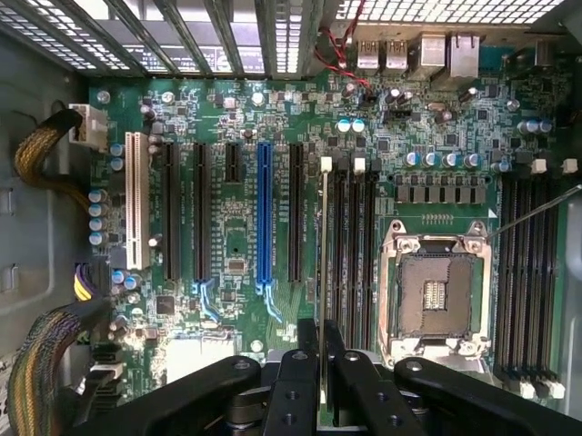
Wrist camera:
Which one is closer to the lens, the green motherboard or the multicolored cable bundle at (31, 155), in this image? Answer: multicolored cable bundle
